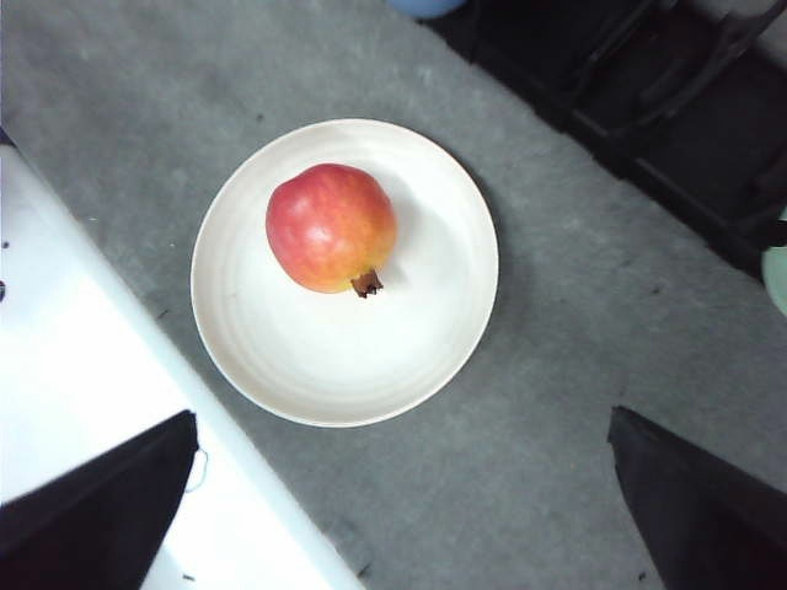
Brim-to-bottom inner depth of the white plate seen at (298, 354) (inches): 0.8
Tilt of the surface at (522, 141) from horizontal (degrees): 0
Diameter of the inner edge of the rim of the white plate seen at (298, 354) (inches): 7.6
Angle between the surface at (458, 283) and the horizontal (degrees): 19
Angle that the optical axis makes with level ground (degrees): 75
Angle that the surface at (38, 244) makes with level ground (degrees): 1
